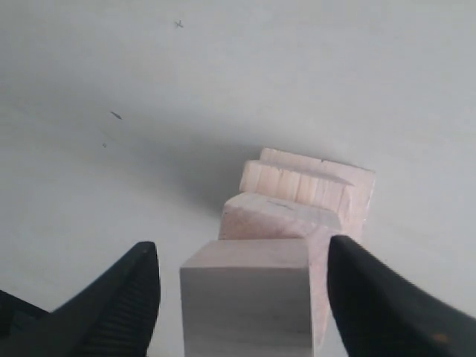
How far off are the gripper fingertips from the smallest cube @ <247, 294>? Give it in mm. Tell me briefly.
Straight-line range from the fingertips to the smallest cube @ <247, 294>: 10mm.
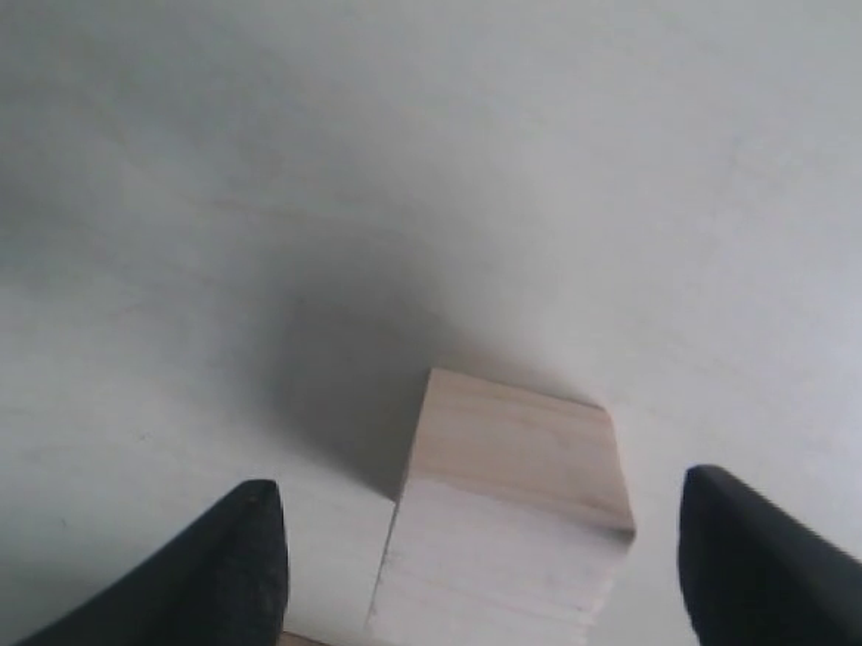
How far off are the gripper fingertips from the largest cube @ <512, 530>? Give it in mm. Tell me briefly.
Straight-line range from the fingertips to the largest cube @ <512, 530>: 7mm.
